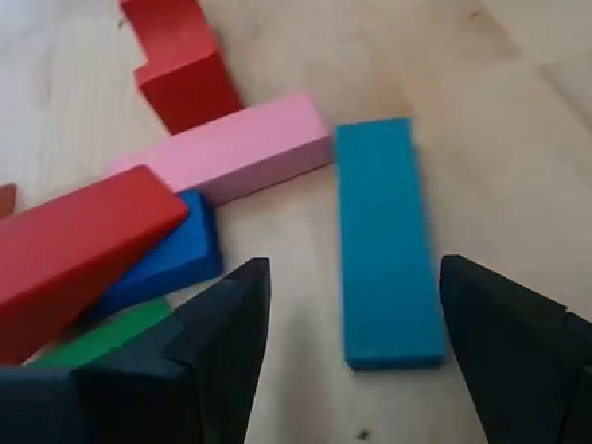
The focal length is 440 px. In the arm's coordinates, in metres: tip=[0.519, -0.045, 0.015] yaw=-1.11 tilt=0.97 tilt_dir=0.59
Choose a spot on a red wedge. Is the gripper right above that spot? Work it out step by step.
Red wedge: at (47, 263)
Going straight down, the gripper lands at: (359, 285)
Offset right in the image ≈ -0.077 m
Offset up in the image ≈ 0.004 m
Image right, in the arm's axes = (cos(yaw), sin(yaw)) = (cos(-1.11), sin(-1.11)) = (0.445, -0.896)
Image up, in the arm's axes = (-sin(yaw), cos(yaw)) = (0.896, 0.445)
Move = offset right · image right + offset up · image up = -0.077 · (0.445, -0.896) + 0.004 · (0.896, 0.445) = (-0.031, 0.071) m
New position = tip + move = (0.519, -0.045) + (-0.031, 0.071) = (0.488, 0.026) m
Distance to move = √((-0.031)² + 0.071²) = 0.077 m
Lined up (within 0.02 m)? 0.077 ≥ 0.02, so no
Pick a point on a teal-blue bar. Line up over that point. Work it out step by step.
Teal-blue bar: at (385, 244)
Going straight down, the gripper lands at: (359, 285)
Offset right in the image ≈ 0.008 m
Offset up in the image ≈ 0.011 m
Image right, in the arm's axes = (cos(yaw), sin(yaw)) = (cos(-1.11), sin(-1.11)) = (0.445, -0.896)
Image up, in the arm's axes = (-sin(yaw), cos(yaw)) = (0.896, 0.445)
Move = offset right · image right + offset up · image up = 0.008 · (0.445, -0.896) + 0.011 · (0.896, 0.445) = (0.013, -0.002) m
New position = tip + move = (0.519, -0.045) + (0.013, -0.002) = (0.532, -0.047) m
Distance to move = √(0.013² + (-0.002)²) = 0.013 m
Already lined up (within 0.02 m)? 0.013 < 0.02, so yes
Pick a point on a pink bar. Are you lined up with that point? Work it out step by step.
Pink bar: at (237, 151)
Going straight down, the gripper lands at: (359, 285)
Offset right in the image ≈ -0.037 m
Offset up in the image ≈ 0.047 m
Image right, in the arm's axes = (cos(yaw), sin(yaw)) = (cos(-1.11), sin(-1.11)) = (0.445, -0.896)
Image up, in the arm's axes = (-sin(yaw), cos(yaw)) = (0.896, 0.445)
Move = offset right · image right + offset up · image up = -0.037 · (0.445, -0.896) + 0.047 · (0.896, 0.445) = (0.026, 0.054) m
New position = tip + move = (0.519, -0.045) + (0.026, 0.054) = (0.545, 0.009) m
Distance to move = √(0.026² + 0.054²) = 0.060 m
Lined up (within 0.02 m)? 0.060 ≥ 0.02, so no
